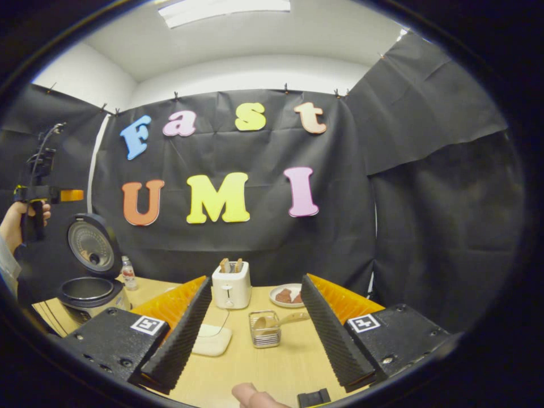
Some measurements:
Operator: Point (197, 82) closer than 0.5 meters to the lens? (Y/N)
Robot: N
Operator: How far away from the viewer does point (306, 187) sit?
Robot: Around 1.011 meters
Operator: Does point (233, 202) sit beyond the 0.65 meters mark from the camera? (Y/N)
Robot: Y
